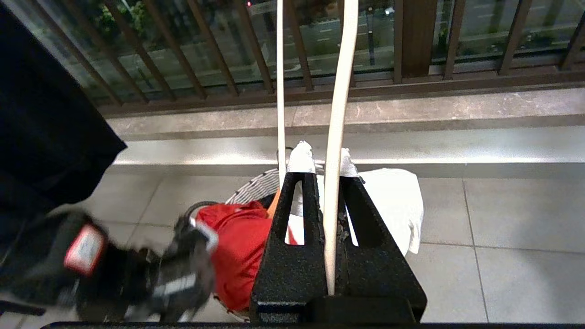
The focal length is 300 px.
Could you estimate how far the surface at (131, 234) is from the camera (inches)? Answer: About 47.9 in.
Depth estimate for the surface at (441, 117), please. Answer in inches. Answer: About 30.8 in.
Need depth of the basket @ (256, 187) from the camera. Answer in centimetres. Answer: About 75.9 cm.
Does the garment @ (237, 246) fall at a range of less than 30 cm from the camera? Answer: No.
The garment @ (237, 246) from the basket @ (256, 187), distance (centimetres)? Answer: About 24.7 cm.
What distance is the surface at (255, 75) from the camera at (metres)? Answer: About 0.917 m.
